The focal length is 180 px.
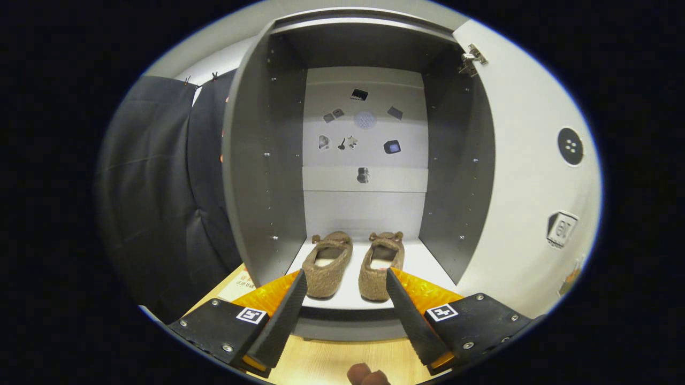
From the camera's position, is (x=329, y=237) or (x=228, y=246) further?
(x=228, y=246)

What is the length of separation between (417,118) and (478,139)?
256 mm

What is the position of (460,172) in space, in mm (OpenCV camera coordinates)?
(223, -61, 290)

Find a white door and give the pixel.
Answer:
(527, 176)

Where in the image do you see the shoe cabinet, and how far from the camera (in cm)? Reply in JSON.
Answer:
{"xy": [262, 160], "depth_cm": 25.0}

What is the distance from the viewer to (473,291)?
197mm

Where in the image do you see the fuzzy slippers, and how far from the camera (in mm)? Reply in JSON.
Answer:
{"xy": [331, 279], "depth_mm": 248}

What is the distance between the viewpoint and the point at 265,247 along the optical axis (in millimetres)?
259

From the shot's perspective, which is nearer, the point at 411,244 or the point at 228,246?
the point at 411,244

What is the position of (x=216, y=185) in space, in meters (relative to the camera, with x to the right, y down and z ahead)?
(-0.616, -0.074, 0.658)

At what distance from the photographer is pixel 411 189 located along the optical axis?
462 millimetres

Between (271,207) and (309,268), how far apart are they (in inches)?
5.36

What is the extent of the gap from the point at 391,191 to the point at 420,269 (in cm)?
24.4

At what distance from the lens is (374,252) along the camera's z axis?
33.6cm

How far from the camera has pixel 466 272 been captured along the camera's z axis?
23.8cm

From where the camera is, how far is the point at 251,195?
0.742 ft

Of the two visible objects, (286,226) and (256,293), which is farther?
(286,226)

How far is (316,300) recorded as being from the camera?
0.26m

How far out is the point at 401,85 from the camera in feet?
1.32

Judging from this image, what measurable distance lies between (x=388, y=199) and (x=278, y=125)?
345 millimetres
